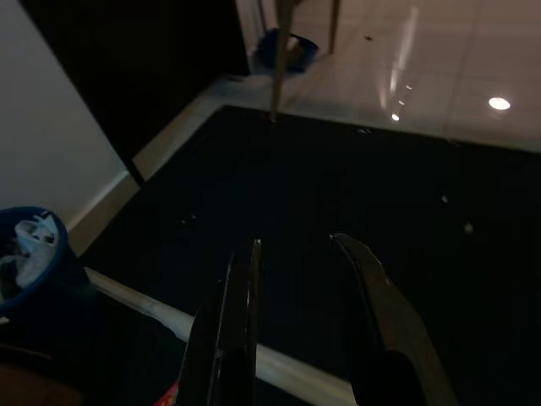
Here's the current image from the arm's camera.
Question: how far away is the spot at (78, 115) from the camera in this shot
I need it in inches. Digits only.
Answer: 39.3

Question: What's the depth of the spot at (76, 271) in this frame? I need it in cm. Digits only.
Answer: 86.6

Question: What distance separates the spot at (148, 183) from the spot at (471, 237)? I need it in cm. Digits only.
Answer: 106.4

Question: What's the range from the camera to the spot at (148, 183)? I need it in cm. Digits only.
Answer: 127.8

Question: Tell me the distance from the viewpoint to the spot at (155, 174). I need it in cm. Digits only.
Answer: 131.2

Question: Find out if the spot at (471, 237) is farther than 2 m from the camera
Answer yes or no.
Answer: no

